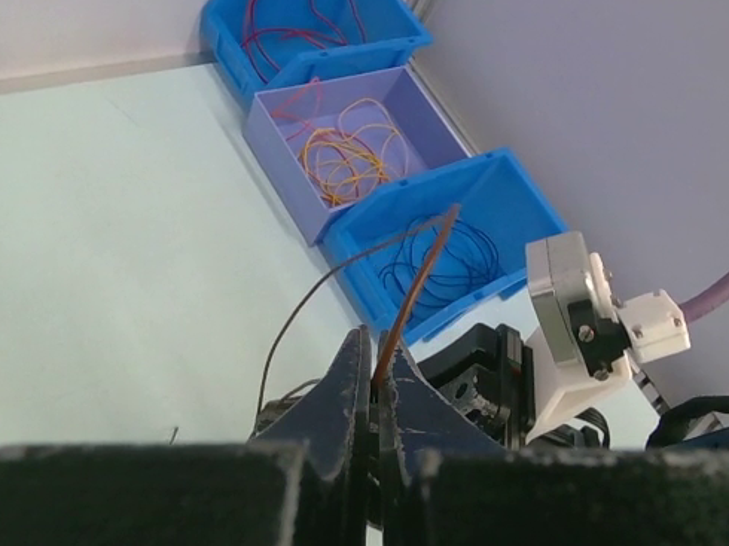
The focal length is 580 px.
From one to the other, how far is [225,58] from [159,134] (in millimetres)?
130

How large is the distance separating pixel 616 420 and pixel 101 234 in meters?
0.62

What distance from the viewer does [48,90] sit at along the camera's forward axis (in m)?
0.63

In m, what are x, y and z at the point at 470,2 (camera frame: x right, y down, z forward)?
(0.156, -0.397, 0.842)

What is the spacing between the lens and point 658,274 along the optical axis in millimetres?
761

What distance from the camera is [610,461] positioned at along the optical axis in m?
0.03

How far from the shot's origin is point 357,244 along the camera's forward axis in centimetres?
67.8

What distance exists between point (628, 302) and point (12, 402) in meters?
0.48

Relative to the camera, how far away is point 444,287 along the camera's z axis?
697 millimetres

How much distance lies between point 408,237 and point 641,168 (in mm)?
316

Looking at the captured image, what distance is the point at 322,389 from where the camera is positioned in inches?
4.04

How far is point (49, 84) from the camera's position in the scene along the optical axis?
64.2cm

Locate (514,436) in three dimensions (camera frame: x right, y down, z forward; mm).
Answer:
(60, 66, 232)

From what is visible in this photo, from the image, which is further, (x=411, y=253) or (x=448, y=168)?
(x=411, y=253)

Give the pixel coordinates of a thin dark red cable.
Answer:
(417,284)

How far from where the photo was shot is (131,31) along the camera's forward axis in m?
0.67

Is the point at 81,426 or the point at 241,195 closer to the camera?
the point at 81,426

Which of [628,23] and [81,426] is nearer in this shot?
[81,426]
